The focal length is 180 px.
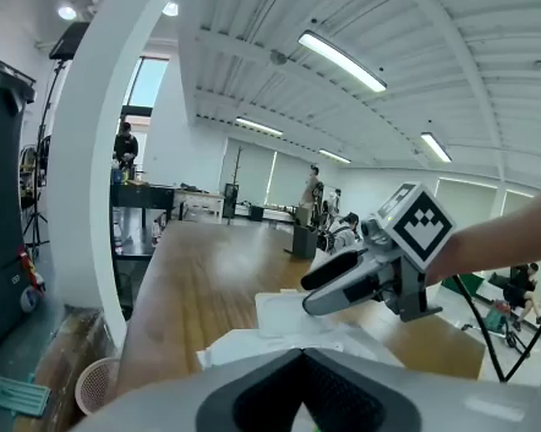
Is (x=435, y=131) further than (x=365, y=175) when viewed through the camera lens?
No

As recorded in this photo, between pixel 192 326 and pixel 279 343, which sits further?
pixel 192 326

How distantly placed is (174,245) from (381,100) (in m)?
3.405

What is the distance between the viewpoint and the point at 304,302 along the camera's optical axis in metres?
0.185

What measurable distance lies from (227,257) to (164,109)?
5960 mm

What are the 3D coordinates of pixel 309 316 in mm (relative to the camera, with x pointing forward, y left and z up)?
(187, -43, -114)

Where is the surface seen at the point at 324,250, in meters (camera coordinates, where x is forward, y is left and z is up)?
(1.911, -0.587, -0.362)

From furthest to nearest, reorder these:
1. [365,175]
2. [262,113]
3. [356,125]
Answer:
[365,175], [262,113], [356,125]

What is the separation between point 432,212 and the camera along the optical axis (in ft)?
0.475

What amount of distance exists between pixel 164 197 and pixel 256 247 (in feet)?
3.050

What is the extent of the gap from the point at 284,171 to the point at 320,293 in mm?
5471

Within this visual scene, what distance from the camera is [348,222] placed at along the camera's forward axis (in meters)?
2.033

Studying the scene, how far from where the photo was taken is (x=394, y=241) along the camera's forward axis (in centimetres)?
17.0

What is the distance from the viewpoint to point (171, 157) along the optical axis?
5.029 m

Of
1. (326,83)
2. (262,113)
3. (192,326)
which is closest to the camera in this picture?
(192,326)

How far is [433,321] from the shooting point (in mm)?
282

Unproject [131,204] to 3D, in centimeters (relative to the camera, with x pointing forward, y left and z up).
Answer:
(115.2, 94.6, 10.7)

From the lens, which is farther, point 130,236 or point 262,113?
point 262,113

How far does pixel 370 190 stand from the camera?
457.9 cm

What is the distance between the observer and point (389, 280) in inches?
6.58

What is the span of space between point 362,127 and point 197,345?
4417 mm

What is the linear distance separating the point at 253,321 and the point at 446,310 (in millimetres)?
3148

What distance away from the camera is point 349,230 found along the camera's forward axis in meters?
1.970
